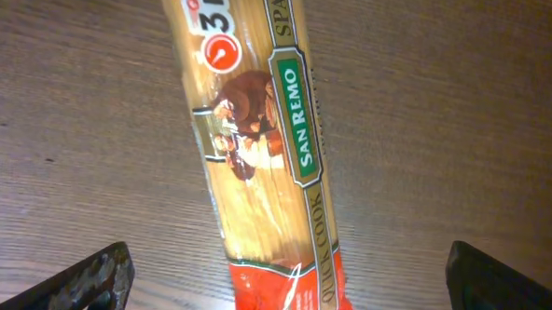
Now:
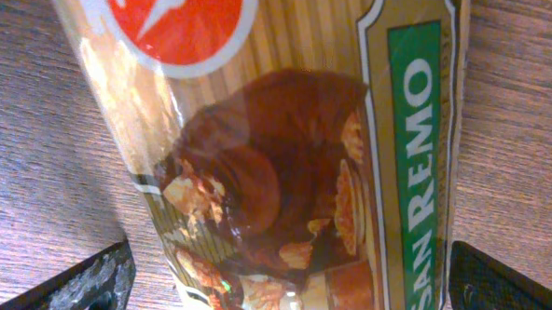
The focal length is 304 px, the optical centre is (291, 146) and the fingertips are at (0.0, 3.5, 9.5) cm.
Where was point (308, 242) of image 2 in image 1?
[258, 122]
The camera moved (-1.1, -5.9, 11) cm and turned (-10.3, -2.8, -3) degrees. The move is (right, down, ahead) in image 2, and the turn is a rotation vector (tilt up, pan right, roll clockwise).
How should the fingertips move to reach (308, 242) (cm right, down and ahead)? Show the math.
Same point in image 1: (258, 122)
Lens distortion: small
With the camera's turn undone = (258, 122) rotated by (10.3, 2.8, 3) degrees = (275, 64)
Disparity in y = 64 - 242 = -178 px
Pixels from centre = 64 - 146 = -82 px
Depth = (focal length * move down - pixels from centre * move ahead) / disparity = (304 * (-5.9) - (-82) * 11) / (-178) = (-1793.6 - (-902)) / (-178) = -891.6 / (-178) = 5.0 cm
Right of the camera = (x - centre x) * depth / focal length = (308 - 291) * 5.0 / 304 = 0.3 cm
Down from the camera = (y - centre y) * depth / focal length = (242 - 146) * 5.0 / 304 = 1.6 cm
Offset = (right, down, depth) - fingertips = (0.3, 1.6, 5.0) - (0.0, 3.5, 9.5) = (0.3, -1.9, -4.5) cm
Between the fingers? no
